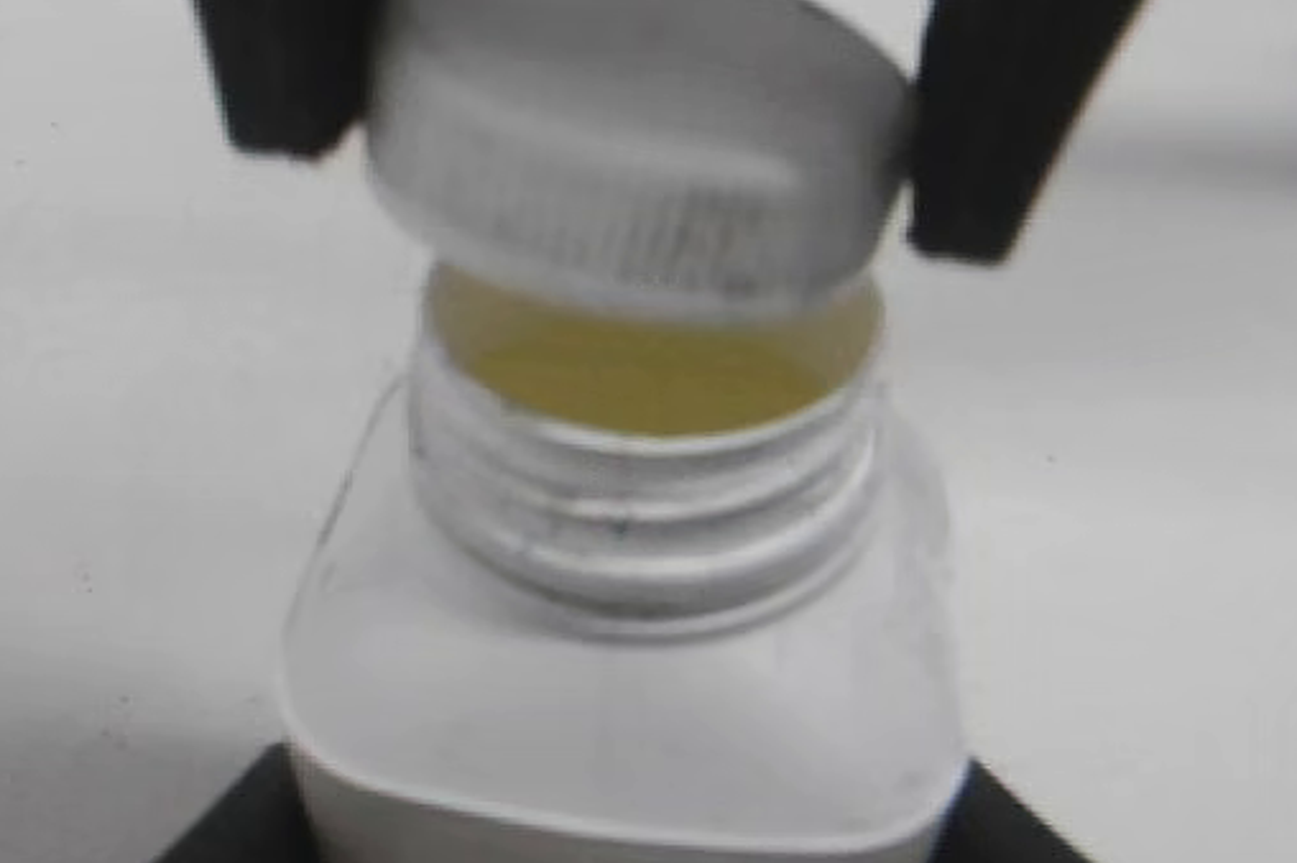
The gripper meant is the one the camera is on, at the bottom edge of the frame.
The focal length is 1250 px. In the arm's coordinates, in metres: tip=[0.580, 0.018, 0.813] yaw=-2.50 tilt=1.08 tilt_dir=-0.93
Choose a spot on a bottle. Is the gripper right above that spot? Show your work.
Bottle: at (634, 744)
Where the gripper would land: (610, 839)
Error right in the image: about 0.002 m
Error up in the image: about -0.004 m
Image right, in the arm's axes = (cos(yaw), sin(yaw)) = (cos(-2.50), sin(-2.50)) = (-0.801, -0.598)
Image up, in the arm's axes = (-sin(yaw), cos(yaw)) = (0.598, -0.801)
Move = error right * image right + error up * image up = 0.002 * (-0.801, -0.598) + (-0.004) * (0.598, -0.801) = (-0.004, 0.002) m
Goal = tip + move = (0.580, 0.018) + (-0.004, 0.002) = (0.576, 0.020) m
Distance to move = sqrt((-0.004)^2 + 0.002^2) = 0.004 m
Lined up (within 0.02 m)? 0.004 < 0.02, so yes
